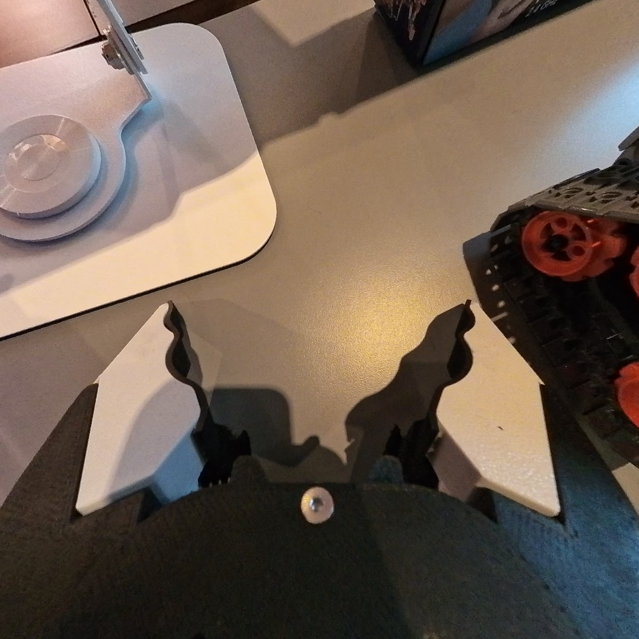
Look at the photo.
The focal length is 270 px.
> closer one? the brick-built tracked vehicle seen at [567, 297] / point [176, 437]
Point [176, 437]
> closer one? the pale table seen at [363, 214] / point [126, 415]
Point [126, 415]
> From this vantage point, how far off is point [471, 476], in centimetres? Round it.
6 centimetres
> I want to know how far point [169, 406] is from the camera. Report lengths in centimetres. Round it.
7 centimetres
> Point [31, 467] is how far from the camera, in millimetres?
59 millimetres
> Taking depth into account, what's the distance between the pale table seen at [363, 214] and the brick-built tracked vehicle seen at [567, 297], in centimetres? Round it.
11 centimetres
